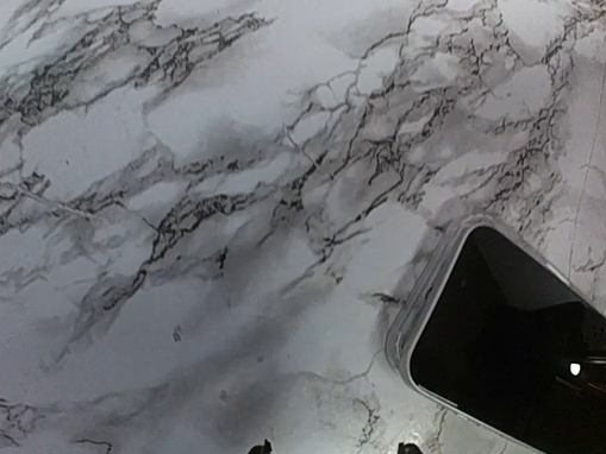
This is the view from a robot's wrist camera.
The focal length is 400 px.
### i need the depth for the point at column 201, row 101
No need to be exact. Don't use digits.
sixteen centimetres

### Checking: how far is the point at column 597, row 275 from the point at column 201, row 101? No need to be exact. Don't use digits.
twenty-one centimetres

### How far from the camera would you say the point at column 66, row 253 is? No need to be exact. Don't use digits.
fourteen centimetres

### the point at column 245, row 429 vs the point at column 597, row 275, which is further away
the point at column 597, row 275

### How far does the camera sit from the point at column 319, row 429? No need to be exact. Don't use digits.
fourteen centimetres

